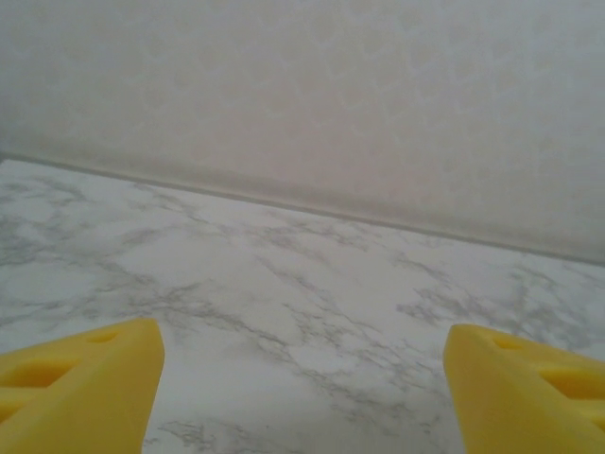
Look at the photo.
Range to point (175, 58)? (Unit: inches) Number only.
17.9
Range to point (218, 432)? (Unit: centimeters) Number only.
32.9
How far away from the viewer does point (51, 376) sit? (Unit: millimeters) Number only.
72
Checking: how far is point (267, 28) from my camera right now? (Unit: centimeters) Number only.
43.6
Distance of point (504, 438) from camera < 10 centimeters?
yep
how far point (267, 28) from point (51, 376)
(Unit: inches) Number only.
17.7
